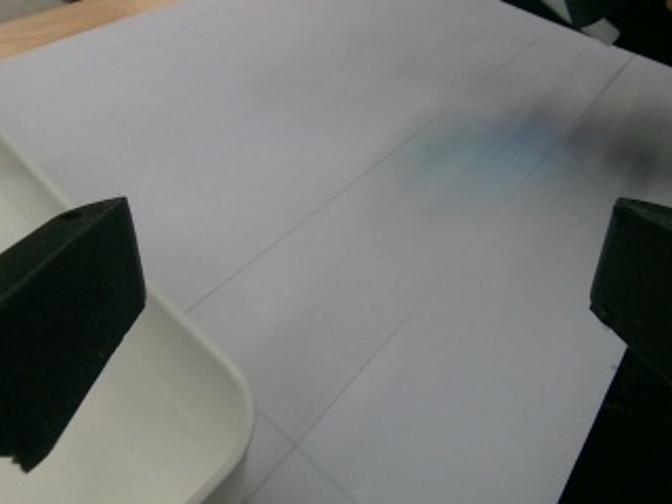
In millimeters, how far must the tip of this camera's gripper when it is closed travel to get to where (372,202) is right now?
214

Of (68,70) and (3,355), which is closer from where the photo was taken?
(3,355)

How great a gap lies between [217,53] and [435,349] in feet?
1.092

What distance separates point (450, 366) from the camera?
0.246 meters

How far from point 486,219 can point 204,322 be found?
200mm

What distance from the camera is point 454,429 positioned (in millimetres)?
225

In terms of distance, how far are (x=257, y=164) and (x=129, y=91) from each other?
0.445 feet

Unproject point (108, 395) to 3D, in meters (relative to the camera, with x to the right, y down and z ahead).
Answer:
(-0.108, 0.068, 0.215)

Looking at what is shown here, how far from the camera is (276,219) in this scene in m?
0.299

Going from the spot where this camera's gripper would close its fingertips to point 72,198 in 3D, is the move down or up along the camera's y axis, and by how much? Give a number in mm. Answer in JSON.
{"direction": "up", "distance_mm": 30}

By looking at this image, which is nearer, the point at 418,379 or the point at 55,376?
the point at 55,376

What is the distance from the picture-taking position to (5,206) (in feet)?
0.898

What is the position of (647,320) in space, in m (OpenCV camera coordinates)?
(0.054, 0.012, 0.077)

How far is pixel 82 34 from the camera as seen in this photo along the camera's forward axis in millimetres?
415

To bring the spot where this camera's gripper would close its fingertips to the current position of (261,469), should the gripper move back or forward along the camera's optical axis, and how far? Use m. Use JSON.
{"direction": "forward", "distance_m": 0.097}

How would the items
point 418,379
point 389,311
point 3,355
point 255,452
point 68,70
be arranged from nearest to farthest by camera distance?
point 3,355 < point 255,452 < point 418,379 < point 389,311 < point 68,70

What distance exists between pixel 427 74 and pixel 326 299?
0.901ft

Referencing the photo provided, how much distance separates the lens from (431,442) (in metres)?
0.220

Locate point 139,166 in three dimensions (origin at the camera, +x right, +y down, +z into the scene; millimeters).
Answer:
(-136, -59, 316)

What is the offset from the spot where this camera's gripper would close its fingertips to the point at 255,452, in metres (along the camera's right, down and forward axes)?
(-0.042, 0.097, 0.101)

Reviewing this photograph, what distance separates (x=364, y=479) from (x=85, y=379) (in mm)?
166

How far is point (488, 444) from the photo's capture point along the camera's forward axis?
8.76 inches

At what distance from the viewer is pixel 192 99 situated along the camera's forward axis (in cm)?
37.0

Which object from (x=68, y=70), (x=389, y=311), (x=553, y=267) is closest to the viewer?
(x=389, y=311)

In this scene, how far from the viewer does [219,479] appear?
0.115 meters

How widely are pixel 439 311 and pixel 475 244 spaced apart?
0.063 metres

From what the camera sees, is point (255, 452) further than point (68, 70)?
No
